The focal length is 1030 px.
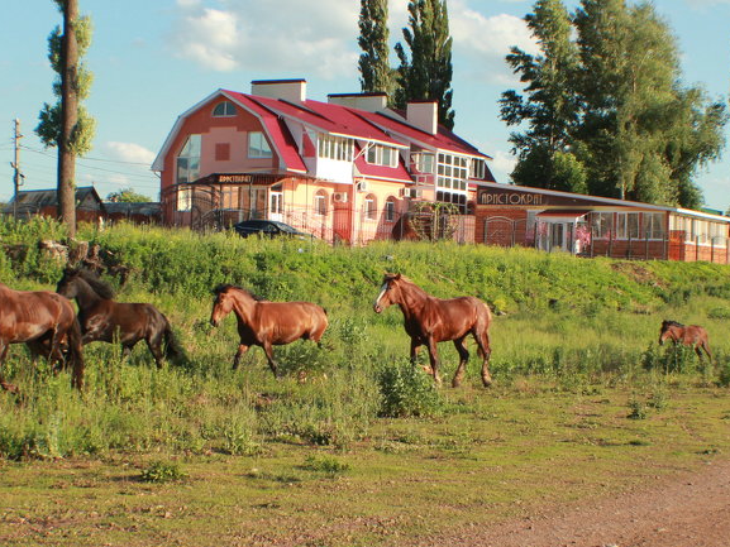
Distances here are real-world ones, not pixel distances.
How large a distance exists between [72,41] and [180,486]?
23.6 metres

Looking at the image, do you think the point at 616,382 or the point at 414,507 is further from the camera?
the point at 616,382

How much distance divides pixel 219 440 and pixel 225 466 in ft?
4.52

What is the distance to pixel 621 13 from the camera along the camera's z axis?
74126mm

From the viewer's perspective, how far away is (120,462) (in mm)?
11311

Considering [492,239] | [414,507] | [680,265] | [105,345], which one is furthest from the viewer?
[492,239]

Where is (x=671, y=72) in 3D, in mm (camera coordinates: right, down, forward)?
(21604, -14199, 75075)

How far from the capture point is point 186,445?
12187 millimetres

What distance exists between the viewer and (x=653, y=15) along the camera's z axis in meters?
75.3

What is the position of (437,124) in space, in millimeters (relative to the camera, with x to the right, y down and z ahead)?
(4964, -10372, 72713)

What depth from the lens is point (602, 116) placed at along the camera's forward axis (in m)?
74.8

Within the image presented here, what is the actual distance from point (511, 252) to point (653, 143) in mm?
32693

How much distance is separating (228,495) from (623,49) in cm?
6899

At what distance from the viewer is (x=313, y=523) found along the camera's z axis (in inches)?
347

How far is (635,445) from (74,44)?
23041mm

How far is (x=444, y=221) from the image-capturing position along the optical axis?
61283 millimetres

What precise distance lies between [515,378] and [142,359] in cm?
744

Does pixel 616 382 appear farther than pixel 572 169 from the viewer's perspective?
No

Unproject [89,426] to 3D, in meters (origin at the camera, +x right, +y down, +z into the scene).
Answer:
(-3.35, 1.86, 12.27)

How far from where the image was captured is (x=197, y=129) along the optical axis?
59.3m

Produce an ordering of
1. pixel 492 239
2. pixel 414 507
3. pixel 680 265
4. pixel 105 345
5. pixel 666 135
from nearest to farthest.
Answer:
pixel 414 507 < pixel 105 345 < pixel 680 265 < pixel 492 239 < pixel 666 135

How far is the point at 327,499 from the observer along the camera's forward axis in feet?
32.0

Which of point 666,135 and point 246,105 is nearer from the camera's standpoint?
point 246,105
